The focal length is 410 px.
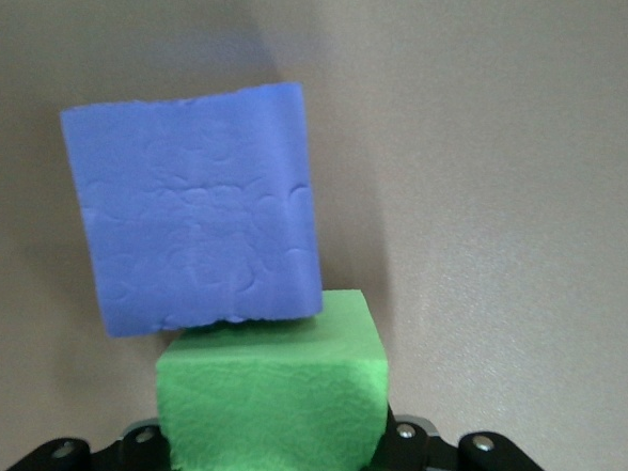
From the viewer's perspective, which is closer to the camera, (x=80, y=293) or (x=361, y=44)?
(x=361, y=44)

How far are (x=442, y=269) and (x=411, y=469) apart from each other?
0.282ft

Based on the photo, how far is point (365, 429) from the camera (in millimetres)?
106

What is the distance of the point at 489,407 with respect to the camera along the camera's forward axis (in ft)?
0.565

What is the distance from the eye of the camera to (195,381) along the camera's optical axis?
0.341 ft

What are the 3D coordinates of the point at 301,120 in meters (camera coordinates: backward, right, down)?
(-0.103, -0.003, -0.029)

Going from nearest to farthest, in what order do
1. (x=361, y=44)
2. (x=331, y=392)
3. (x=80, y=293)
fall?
(x=331, y=392)
(x=361, y=44)
(x=80, y=293)

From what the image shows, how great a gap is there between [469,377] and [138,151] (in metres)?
0.151

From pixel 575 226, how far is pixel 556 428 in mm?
86

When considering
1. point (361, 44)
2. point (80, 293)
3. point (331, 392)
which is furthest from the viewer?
point (80, 293)

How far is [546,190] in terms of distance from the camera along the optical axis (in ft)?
0.519

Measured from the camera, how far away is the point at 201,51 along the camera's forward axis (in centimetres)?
15.8

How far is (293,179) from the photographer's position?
0.105 meters

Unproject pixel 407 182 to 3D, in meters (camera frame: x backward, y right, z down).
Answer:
(-0.161, 0.036, -0.021)

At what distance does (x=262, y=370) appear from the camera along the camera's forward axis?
104 millimetres

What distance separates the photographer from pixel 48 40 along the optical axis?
0.529 ft

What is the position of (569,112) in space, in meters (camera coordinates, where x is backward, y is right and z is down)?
(-0.154, 0.095, -0.046)

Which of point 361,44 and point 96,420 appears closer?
point 361,44

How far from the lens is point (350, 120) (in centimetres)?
15.9

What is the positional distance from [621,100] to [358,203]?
0.103m

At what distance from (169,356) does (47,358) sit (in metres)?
0.112

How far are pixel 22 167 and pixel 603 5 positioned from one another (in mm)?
231

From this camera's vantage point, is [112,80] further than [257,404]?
Yes
